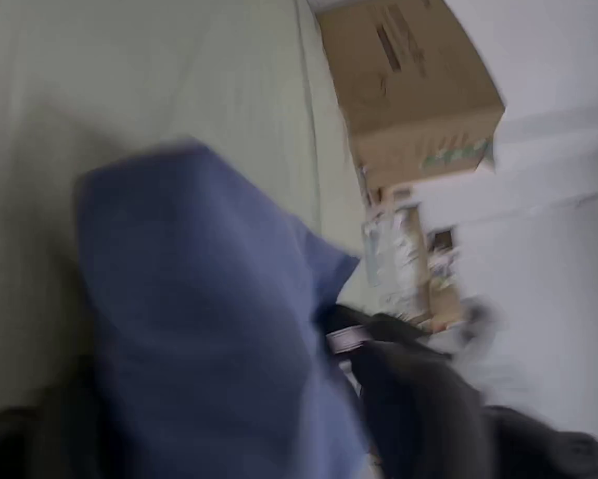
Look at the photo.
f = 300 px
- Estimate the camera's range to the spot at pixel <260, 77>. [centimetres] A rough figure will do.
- 25 centimetres from the camera.
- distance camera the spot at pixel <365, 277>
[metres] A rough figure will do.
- Somewhere near 0.63 metres.
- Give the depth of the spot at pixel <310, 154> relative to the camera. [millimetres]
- 363 millimetres or so.
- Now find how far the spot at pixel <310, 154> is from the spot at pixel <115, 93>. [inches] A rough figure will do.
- Approximately 11 inches.
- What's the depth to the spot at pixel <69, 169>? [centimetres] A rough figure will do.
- Depth: 8 centimetres.
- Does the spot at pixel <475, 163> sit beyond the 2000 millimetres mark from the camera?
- No.
